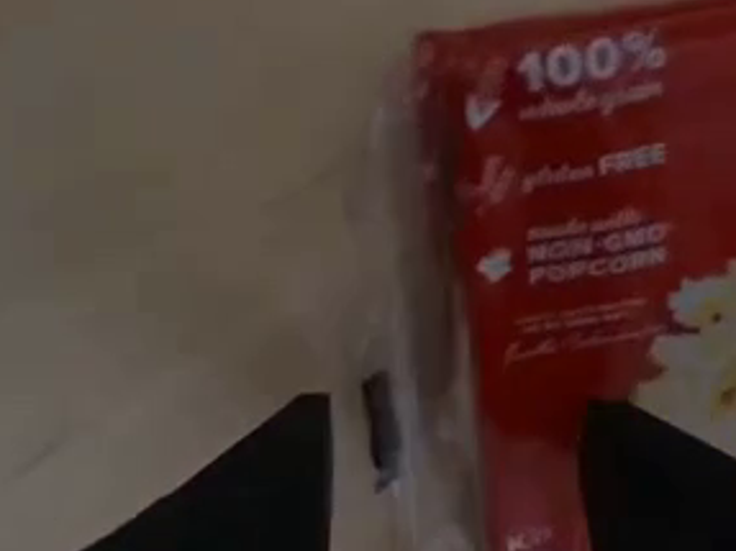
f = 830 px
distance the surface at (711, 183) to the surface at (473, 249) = 2.9 cm
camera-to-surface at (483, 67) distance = 8.5 cm
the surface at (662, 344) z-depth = 10.1 cm
